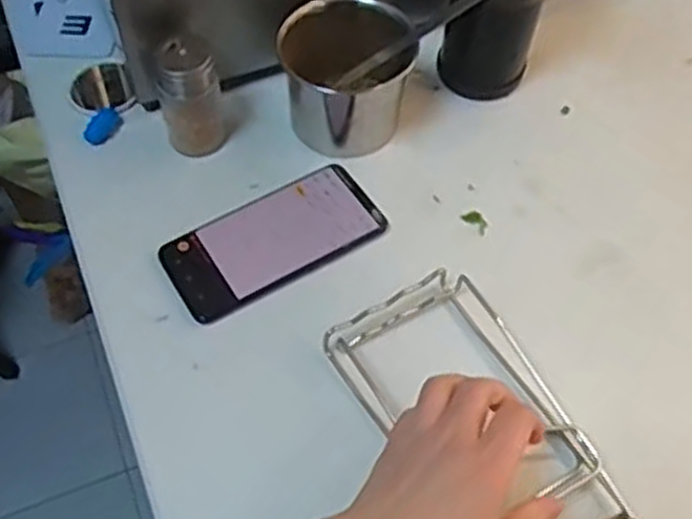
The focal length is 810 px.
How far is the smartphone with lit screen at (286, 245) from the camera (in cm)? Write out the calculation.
Opposite edges: (175, 290), (366, 194)
Real size: about 15.6 cm
Apparent size = sqrt((366 - 175)^2 + (290 - 194)^2) = 214 px
Depth = focal length * real size / apparent size = 810 * 15.6 / 214 = 59.0 cm
